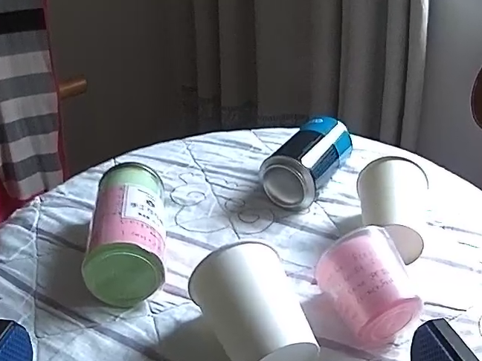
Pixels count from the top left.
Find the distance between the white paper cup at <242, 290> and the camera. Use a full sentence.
Relative to the camera, the white paper cup at <242, 290> sits at a depth of 29 cm.
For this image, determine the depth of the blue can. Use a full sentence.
Seen from the camera, the blue can lies at a depth of 45 cm.
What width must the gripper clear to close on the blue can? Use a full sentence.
The span of the blue can from edge to edge is 6 cm.
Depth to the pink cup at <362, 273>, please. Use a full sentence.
From the lens, the pink cup at <362, 273> is about 30 cm away.
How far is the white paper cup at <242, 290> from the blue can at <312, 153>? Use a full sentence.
Measured in 3D, the distance from the white paper cup at <242, 290> to the blue can at <312, 153> is 21 cm.
